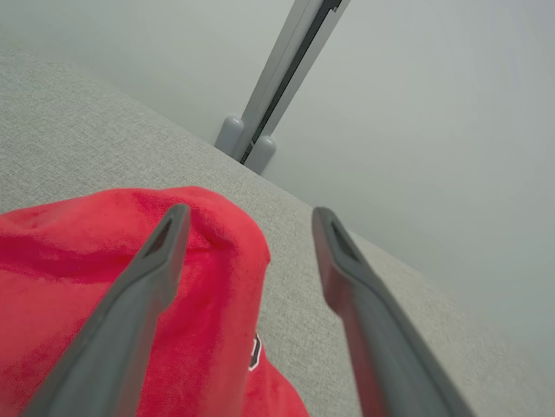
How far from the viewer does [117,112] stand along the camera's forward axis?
0.943 feet

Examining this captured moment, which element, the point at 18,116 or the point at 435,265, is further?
the point at 435,265

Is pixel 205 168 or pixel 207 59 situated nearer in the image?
pixel 205 168

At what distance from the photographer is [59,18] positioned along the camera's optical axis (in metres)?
0.564

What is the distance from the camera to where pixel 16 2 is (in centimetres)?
57.1

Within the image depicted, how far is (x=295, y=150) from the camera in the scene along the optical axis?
594mm

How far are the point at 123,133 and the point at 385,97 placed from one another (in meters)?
0.382

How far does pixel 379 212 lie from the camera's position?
613 millimetres

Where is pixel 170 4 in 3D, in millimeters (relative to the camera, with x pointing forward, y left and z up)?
(492, 172, 329)

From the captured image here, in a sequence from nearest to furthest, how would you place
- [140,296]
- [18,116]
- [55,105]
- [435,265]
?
[140,296] → [18,116] → [55,105] → [435,265]

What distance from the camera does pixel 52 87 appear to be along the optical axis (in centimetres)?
26.6

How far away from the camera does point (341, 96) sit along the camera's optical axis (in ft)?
1.668

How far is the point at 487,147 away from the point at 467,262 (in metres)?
0.229

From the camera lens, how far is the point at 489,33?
407mm

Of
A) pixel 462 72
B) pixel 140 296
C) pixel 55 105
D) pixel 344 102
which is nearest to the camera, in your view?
pixel 140 296

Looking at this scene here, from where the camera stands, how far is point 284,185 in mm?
650

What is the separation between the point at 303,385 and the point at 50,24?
755mm

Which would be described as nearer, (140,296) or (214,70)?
(140,296)

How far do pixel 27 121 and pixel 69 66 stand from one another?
111 mm

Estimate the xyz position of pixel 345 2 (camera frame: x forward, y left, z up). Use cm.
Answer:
(43.2, -9.2, 27.9)

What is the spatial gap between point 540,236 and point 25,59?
2.414 feet

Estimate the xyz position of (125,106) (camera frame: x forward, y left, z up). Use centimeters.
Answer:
(30.1, 14.9, 10.0)

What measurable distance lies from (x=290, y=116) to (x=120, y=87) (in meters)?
0.350
